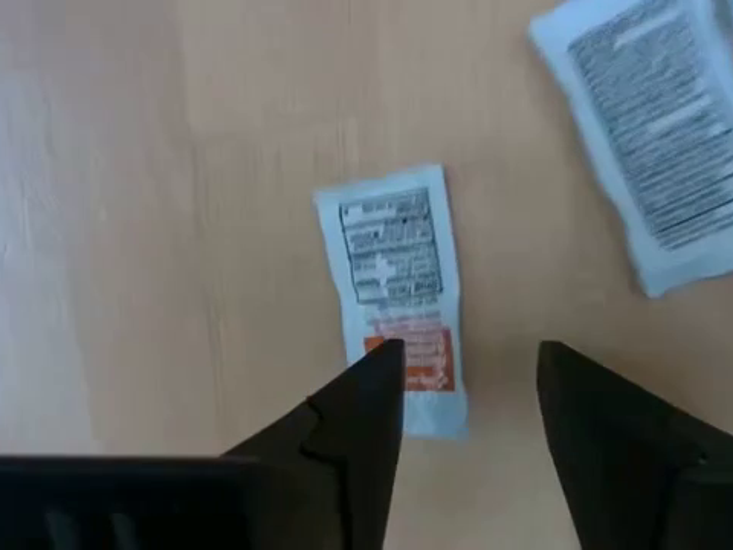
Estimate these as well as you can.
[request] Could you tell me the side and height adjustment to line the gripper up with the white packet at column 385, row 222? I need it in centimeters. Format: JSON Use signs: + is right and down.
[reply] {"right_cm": -1.7, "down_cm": -2.7}
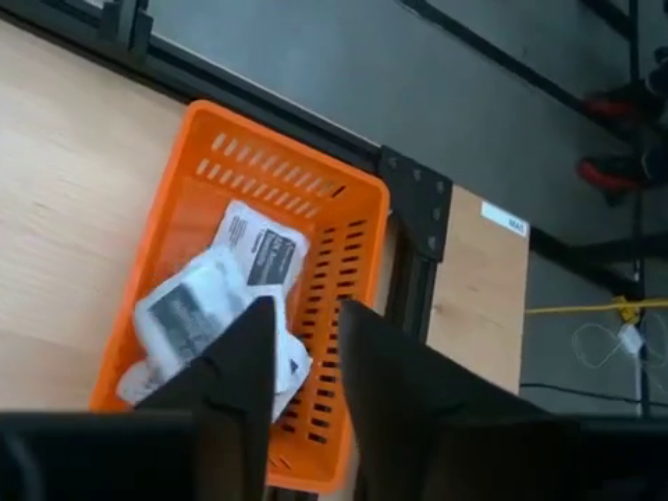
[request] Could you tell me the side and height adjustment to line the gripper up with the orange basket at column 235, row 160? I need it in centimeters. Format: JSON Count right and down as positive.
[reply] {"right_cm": -2.8, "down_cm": -1.7}
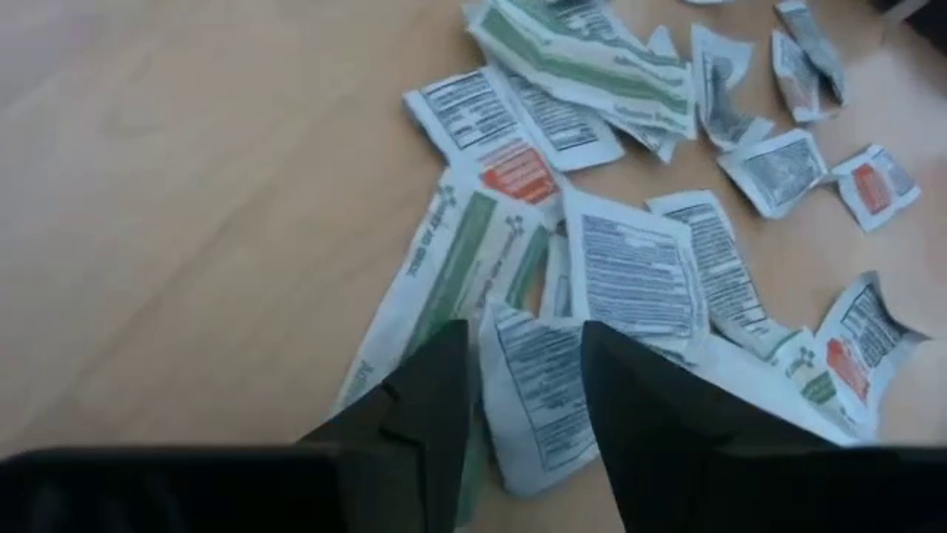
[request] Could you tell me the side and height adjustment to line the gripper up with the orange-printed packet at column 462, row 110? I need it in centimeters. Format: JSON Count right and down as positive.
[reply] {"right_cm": -1.4, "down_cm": -4.9}
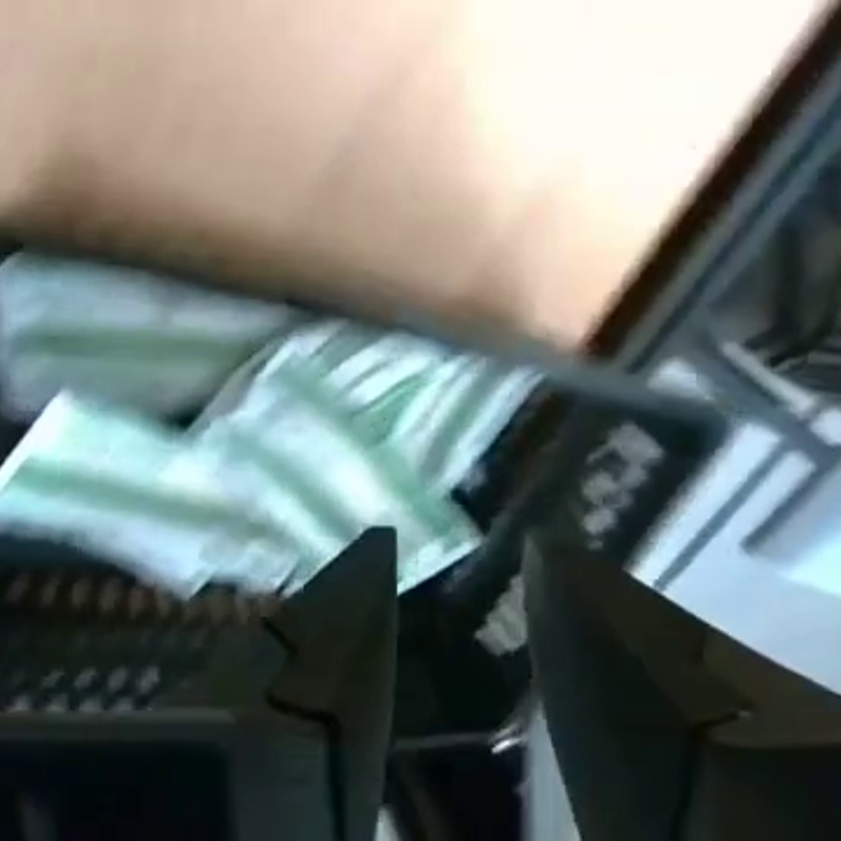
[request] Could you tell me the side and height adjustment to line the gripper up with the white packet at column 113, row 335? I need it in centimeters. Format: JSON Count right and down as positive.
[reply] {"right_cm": -6.1, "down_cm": -2.1}
